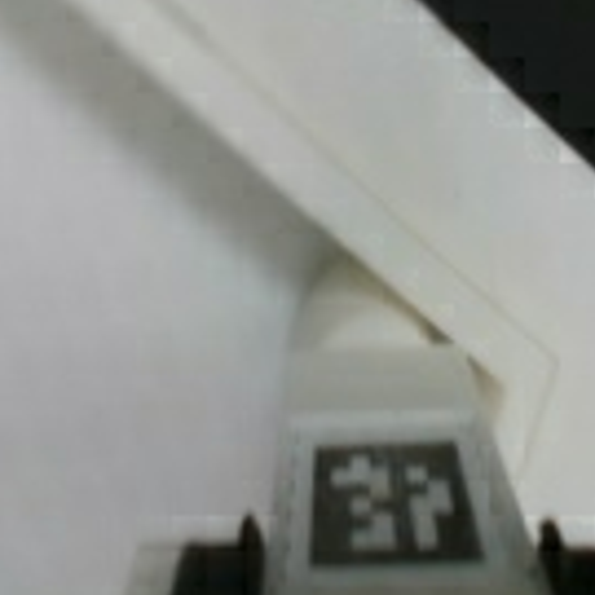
- the surface at x=262, y=376 depth from viewpoint: 0.156 metres
- 3D distance between the surface at x=107, y=363 and the surface at x=15, y=165: 0.030 metres
- camera proximity the surface at x=500, y=271 vs the surface at x=103, y=473: The surface at x=500, y=271
